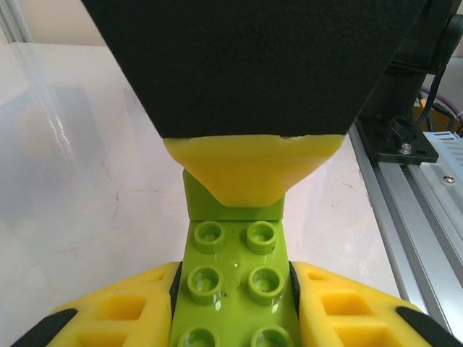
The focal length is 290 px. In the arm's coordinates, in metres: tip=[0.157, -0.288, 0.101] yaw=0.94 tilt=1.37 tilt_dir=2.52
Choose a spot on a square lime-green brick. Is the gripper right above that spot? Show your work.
Square lime-green brick: pixel (235, 214)
Where the gripper would land: (236, 278)
Gap right in the image ≈ -0.001 m
Gap up in the image ≈ 0.013 m
Image right, in the arm's axes = (cos(yaw), sin(yaw)) = (cos(0.94), sin(0.94)) = (0.590, 0.808)
Image up, in the arm's axes = (-sin(yaw), cos(yaw)) = (-0.808, 0.590)
Move = gap right × image right + gap up × image up = -0.001 × (0.590, 0.808) + 0.013 × (-0.808, 0.590) = (-0.011, 0.007) m
New position = tip + move = (0.157, -0.288) + (-0.011, 0.007) = (0.146, -0.281) m
Distance to move = √((-0.011)² + 0.007²) = 0.013 m
Lined up (within 0.02 m)? 0.013 < 0.02, so yes
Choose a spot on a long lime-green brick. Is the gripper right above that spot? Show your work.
Long lime-green brick: pixel (235, 278)
Where the gripper would land: (236, 278)
Gap right in the image ≈ -0.001 m
Gap up in the image ≈ -0.009 m
Image right, in the arm's axes = (cos(yaw), sin(yaw)) = (cos(0.94), sin(0.94)) = (0.590, 0.808)
Image up, in the arm's axes = (-sin(yaw), cos(yaw)) = (-0.808, 0.590)
Move = gap right × image right + gap up × image up = -0.001 × (0.590, 0.808) + (-0.009) × (-0.808, 0.590) = (0.007, -0.006) m
New position = tip + move = (0.157, -0.288) + (0.007, -0.006) = (0.164, -0.294) m
Distance to move = √(0.007² + (-0.006)²) = 0.009 m
Lined up (within 0.02 m)? 0.009 < 0.02, so yes
